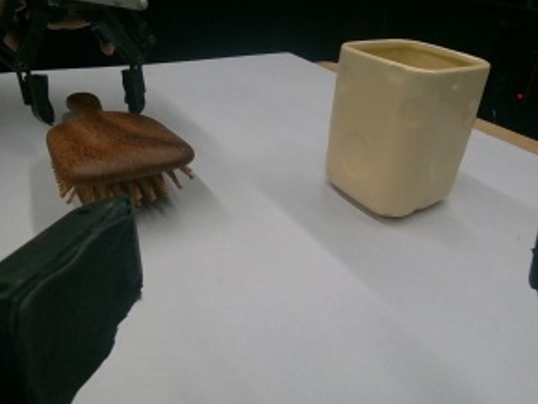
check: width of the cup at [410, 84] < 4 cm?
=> no
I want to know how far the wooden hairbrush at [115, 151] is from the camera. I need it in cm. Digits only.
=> 25.5
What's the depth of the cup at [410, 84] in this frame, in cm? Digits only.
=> 23.7
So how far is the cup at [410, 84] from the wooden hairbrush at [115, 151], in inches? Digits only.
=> 7.3
